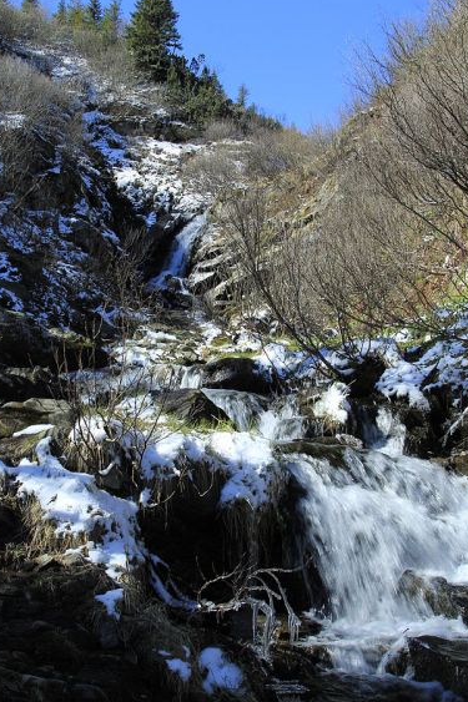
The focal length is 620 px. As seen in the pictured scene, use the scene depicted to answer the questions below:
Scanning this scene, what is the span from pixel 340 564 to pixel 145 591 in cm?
221

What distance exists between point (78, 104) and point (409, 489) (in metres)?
29.6

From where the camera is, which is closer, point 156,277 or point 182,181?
point 156,277

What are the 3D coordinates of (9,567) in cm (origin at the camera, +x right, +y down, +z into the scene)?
(-167, 162, 457)

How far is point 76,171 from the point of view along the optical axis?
2359 centimetres

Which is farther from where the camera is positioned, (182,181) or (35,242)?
(182,181)

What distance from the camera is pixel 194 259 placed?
22.8 meters

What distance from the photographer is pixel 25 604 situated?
161 inches

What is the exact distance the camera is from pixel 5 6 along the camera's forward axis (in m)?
40.0

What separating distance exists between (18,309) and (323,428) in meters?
8.97

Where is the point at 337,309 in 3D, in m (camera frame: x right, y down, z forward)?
(1.74, -0.69, 10.37)

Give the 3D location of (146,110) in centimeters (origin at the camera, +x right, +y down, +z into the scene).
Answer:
(-495, -1364, 3508)

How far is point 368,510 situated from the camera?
6556 millimetres

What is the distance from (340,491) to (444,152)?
160 inches

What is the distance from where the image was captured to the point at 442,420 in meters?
9.40

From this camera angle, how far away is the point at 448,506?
7.35m

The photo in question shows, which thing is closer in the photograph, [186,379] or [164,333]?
[186,379]

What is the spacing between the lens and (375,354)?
11.1m

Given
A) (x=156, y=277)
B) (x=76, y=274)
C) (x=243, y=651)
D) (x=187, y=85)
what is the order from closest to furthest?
(x=243, y=651) < (x=76, y=274) < (x=156, y=277) < (x=187, y=85)

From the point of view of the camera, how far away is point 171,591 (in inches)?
202

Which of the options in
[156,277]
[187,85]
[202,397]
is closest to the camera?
[202,397]

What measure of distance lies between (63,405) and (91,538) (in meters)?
2.91

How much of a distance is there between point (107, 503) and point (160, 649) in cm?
155
